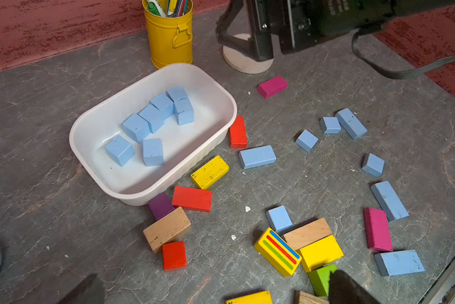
The Euclidean distance from the gripper fingertips to the magenta block at column 378, row 233 is 36.7 cm.
The axial distance from the jaws to the blue block at column 385, row 194 is 25.5 cm.
To reach the red block at column 190, row 198, the hand has to go left.
To center on the blue block at column 385, row 194, the arm must translate right.
The white tray at column 134, row 182 lies ahead of the gripper tips, along the gripper axis, by 24.6 cm.
Along the camera's viewing axis, the red block at column 190, row 198 is 35.2 cm out.
Relative to my fingers, the white tray at column 134, row 182 is on my left.
